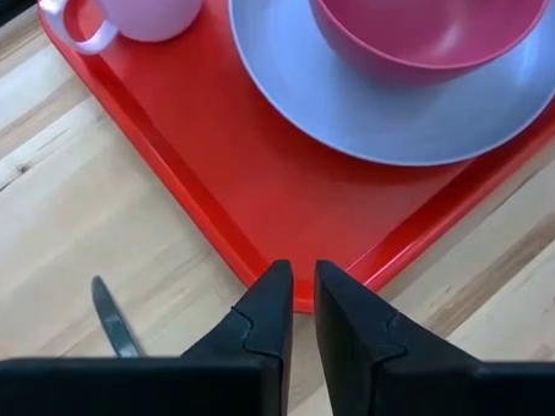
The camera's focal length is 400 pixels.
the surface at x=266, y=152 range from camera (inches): 11.8
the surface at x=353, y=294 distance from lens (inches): 3.3
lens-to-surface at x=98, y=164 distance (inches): 11.7
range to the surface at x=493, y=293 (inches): 11.4
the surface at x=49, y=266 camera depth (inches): 11.2
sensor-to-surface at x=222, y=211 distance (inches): 11.4
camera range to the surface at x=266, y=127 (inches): 11.9
